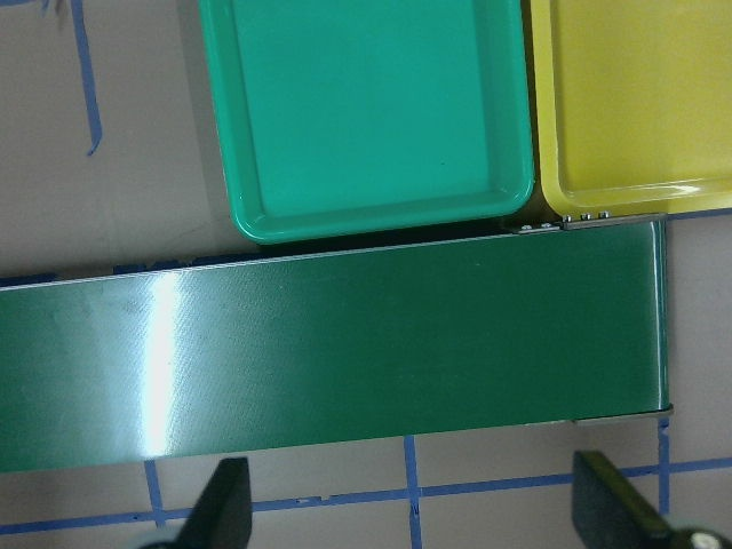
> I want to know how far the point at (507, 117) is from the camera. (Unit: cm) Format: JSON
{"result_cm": 44.0}
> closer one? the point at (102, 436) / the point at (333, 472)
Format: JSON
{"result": "point at (102, 436)"}
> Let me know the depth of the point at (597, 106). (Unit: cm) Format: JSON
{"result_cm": 45.1}
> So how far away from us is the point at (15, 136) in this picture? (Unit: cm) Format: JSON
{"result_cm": 46.0}
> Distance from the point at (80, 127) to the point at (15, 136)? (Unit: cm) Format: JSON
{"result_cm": 5.9}
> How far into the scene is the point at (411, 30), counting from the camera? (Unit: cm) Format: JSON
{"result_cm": 44.3}
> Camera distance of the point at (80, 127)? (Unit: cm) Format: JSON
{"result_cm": 45.9}
